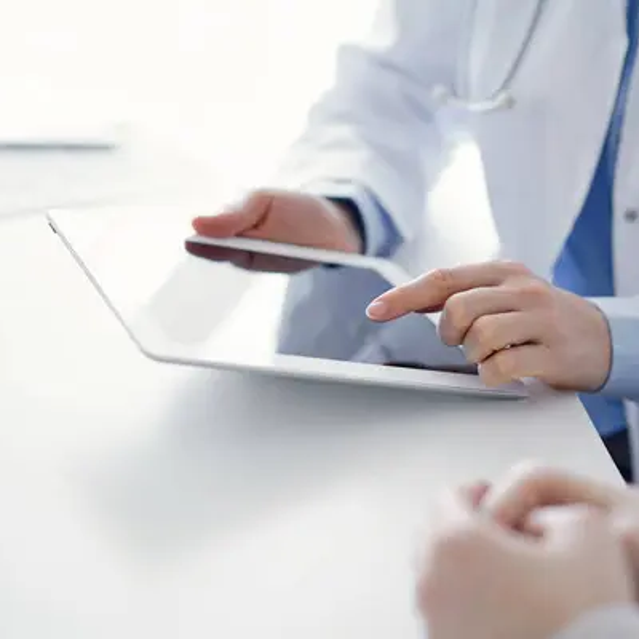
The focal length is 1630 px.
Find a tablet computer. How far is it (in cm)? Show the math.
Position in the image: (221, 297)
Edges: (48, 221), (523, 393)
Span in the image = √((523 − 48)² + (393 − 221)²) = 505 px
True span ≈ 25.6 cm
Distance from the camera = focal length × true span ÷ span in the image = 1630 × 25.6 ÷ 505 = 82.6 cm
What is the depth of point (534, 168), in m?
1.030
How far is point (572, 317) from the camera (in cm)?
82.3
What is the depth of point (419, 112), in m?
1.115
